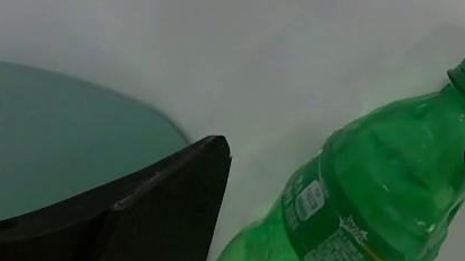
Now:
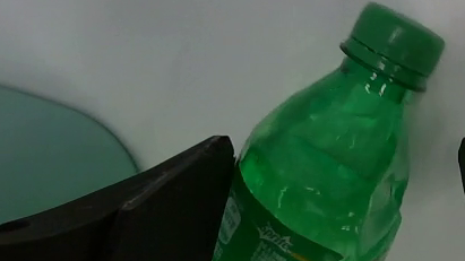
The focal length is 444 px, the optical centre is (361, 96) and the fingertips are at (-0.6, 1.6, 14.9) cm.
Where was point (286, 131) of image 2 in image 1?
[378, 136]
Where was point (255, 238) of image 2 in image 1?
[334, 225]
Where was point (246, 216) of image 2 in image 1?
[330, 203]
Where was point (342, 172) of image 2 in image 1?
[420, 185]
